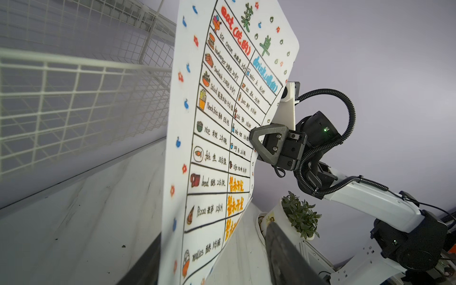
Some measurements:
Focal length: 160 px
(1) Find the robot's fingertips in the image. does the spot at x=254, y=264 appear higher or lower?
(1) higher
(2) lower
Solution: (2) lower
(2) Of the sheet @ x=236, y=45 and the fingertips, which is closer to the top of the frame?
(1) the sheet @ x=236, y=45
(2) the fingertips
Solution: (1) the sheet @ x=236, y=45
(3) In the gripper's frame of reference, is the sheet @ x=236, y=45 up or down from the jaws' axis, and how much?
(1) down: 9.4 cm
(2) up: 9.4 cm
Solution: (2) up: 9.4 cm
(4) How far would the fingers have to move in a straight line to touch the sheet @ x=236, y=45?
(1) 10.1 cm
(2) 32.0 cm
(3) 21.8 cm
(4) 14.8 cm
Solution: (4) 14.8 cm
